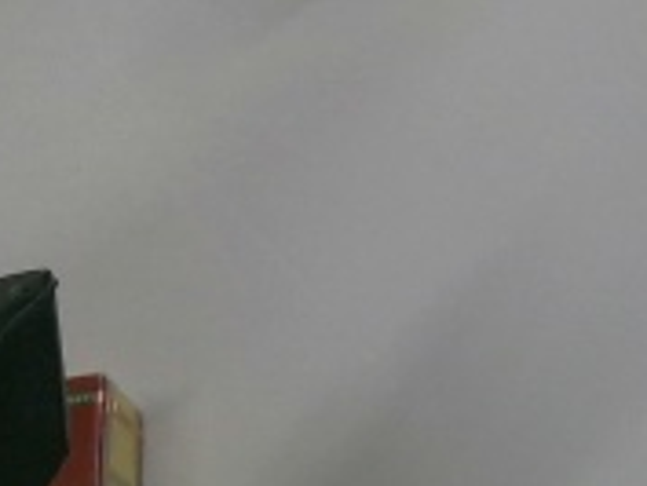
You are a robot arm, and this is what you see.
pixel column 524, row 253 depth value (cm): 18.0
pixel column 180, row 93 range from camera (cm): 21.7
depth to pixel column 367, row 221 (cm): 18.9
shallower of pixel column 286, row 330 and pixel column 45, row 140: pixel column 286, row 330
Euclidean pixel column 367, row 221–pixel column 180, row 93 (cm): 6.7
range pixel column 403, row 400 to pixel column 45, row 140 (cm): 12.0
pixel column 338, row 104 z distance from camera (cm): 20.9
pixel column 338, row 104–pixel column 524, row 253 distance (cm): 6.4
